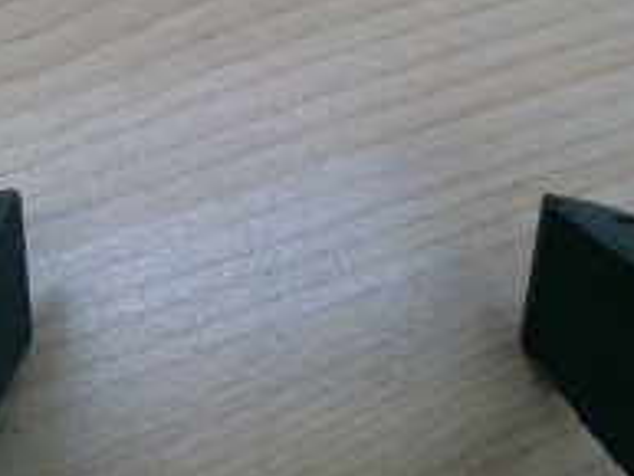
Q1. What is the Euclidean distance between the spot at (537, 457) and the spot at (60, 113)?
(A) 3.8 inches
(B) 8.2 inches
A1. A

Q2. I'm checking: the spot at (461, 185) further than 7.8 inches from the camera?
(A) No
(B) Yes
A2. A

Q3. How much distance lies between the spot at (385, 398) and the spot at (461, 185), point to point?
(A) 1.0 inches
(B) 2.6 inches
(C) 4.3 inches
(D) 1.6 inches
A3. D

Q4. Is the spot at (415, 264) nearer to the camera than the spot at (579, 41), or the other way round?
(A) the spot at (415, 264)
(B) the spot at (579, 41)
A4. A

